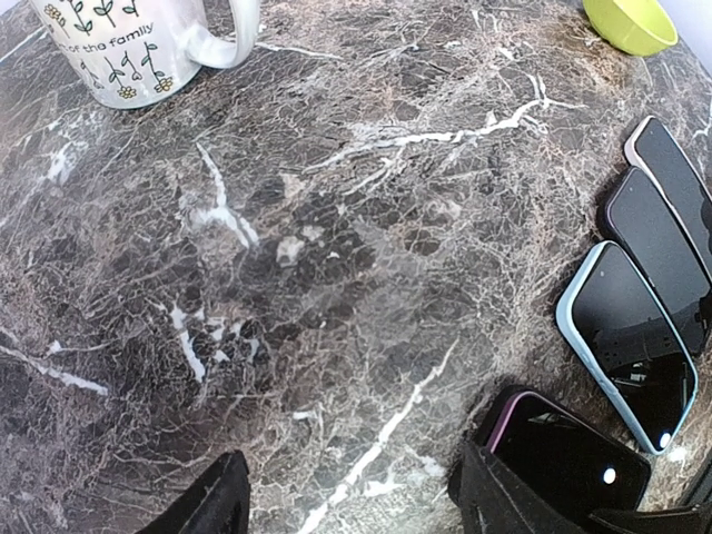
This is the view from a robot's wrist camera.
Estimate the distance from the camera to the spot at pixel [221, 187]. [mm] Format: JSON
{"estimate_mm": 195}
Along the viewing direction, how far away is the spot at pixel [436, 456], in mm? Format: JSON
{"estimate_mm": 178}
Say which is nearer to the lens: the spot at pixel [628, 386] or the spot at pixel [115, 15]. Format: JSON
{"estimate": "spot at pixel [115, 15]"}
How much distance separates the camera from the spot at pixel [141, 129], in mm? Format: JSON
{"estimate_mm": 196}
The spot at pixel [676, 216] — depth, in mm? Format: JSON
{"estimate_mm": 219}
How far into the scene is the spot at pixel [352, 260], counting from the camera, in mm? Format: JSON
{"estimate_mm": 194}
